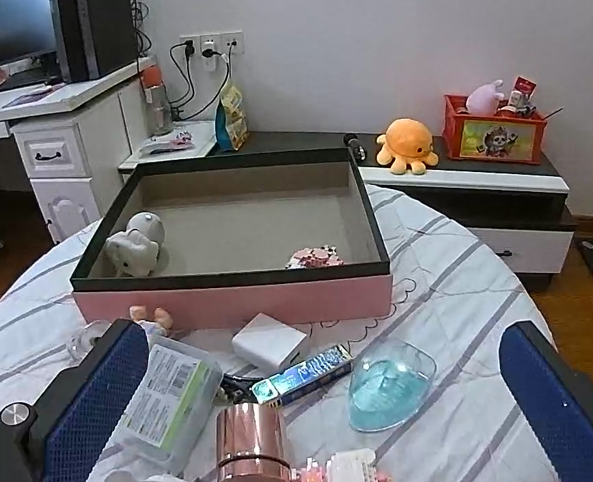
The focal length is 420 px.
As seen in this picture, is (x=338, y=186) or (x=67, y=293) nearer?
(x=67, y=293)

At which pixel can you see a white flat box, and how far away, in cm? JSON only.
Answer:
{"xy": [268, 341], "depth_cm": 32.6}

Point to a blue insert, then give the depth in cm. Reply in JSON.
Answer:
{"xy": [385, 382], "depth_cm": 30.3}

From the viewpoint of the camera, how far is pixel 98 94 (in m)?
1.206

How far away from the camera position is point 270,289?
34.0 cm

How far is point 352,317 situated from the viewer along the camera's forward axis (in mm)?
360

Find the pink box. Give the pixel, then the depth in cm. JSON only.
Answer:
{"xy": [232, 305], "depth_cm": 34.9}

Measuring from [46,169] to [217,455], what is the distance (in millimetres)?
1286

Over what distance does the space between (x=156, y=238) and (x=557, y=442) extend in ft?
1.342

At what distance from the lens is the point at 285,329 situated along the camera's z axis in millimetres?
335

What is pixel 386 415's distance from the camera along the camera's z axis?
0.916 ft

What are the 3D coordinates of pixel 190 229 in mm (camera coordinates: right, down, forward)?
(-124, -13, 487)

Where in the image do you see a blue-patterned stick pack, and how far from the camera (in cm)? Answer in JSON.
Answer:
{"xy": [305, 375], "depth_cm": 30.4}

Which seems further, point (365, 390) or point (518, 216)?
point (518, 216)

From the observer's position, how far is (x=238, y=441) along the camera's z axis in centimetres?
23.6

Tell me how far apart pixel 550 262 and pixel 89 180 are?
1.536 m

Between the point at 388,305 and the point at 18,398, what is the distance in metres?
0.337

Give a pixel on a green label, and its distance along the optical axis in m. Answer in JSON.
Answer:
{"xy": [175, 395], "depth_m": 0.264}

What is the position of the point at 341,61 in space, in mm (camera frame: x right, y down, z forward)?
(156, -628, 1381)

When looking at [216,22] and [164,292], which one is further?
[216,22]

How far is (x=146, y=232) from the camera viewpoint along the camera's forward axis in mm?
413

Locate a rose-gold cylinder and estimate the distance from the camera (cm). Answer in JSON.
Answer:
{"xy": [253, 447], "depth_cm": 23.1}

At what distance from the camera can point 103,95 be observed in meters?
1.219
